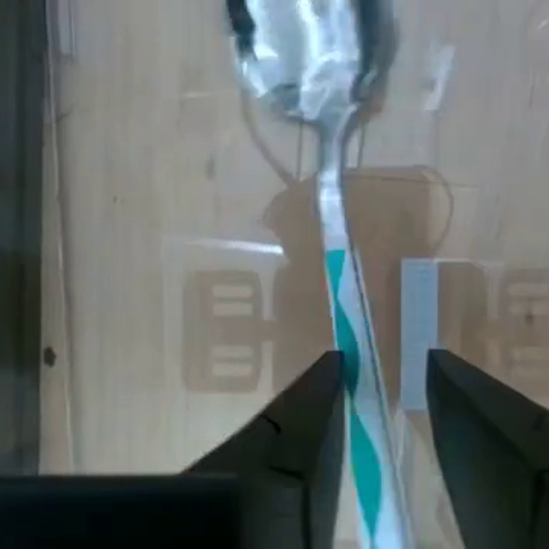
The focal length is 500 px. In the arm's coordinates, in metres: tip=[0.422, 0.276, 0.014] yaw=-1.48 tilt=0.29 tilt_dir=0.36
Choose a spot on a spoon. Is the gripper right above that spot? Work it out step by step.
Spoon: at (336, 229)
Spot straight below the gripper: (381, 358)
Gap right in the image: about -0.010 m
Gap up in the image: about 0.030 m
Image right, in the arm's axes = (cos(yaw), sin(yaw)) = (cos(-1.48), sin(-1.48)) = (0.091, -0.996)
Image up, in the arm's axes = (-sin(yaw), cos(yaw)) = (0.996, 0.091)
Move = gap right * image right + gap up * image up = -0.010 * (0.091, -0.996) + 0.030 * (0.996, 0.091) = (0.029, 0.013) m
New position = tip + move = (0.422, 0.276) + (0.029, 0.013) = (0.451, 0.289) m
Distance to move = sqrt(0.029^2 + 0.013^2) = 0.032 m
Lined up (within 0.02 m)? 0.032 >= 0.02, so no
